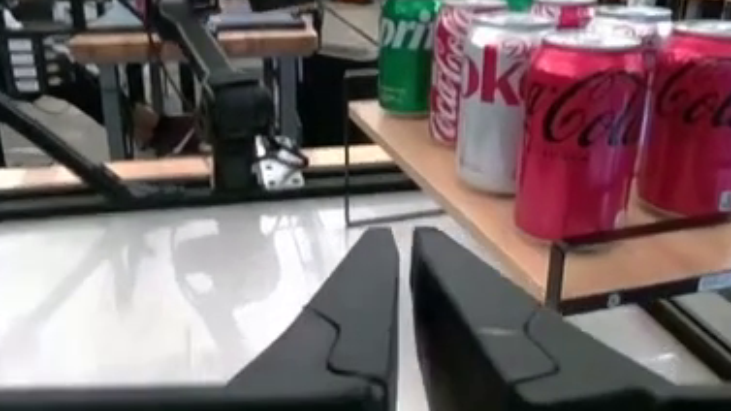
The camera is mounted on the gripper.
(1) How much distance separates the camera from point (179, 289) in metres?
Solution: 0.621
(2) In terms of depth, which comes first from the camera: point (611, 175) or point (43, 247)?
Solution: point (611, 175)
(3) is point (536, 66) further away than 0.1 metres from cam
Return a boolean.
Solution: True
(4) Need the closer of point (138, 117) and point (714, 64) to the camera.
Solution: point (714, 64)
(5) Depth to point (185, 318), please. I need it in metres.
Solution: 0.576
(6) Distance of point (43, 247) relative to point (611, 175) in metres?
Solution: 0.609
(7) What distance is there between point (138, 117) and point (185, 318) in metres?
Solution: 2.244
